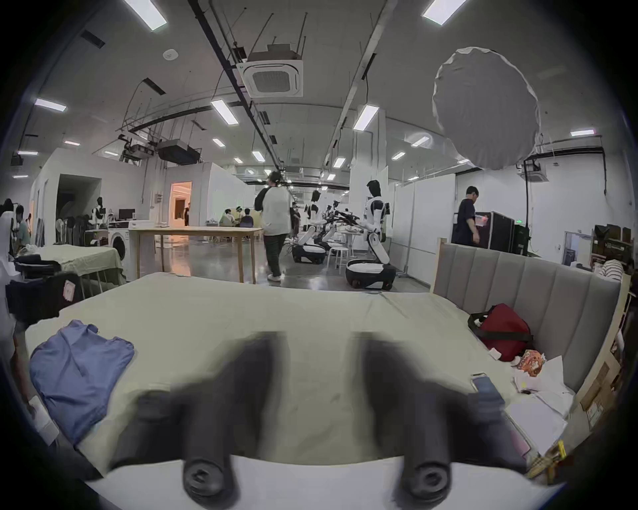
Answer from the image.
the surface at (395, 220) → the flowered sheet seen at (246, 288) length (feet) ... Not found
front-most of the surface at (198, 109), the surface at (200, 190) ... surface at (198, 109)
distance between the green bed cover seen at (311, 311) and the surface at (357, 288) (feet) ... 6
